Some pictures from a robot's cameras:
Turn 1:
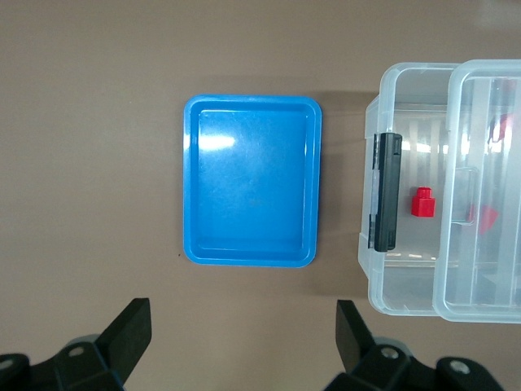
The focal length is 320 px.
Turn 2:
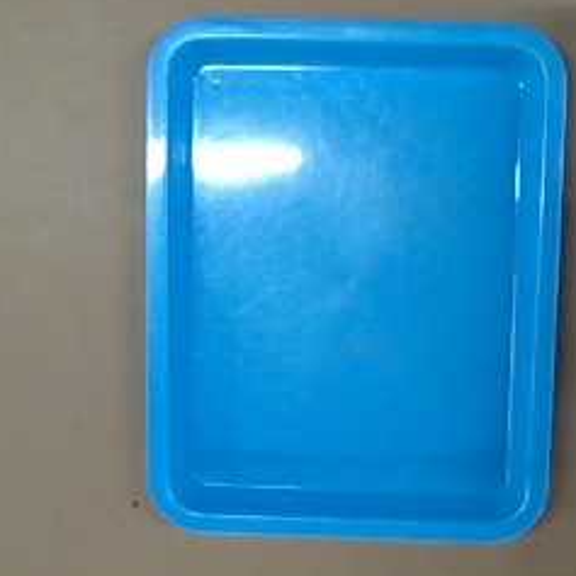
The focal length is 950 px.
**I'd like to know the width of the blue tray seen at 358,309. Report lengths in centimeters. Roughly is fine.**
Approximately 27 centimeters.

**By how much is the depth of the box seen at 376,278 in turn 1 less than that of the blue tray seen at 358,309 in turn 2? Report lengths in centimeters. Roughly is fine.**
14 centimeters.

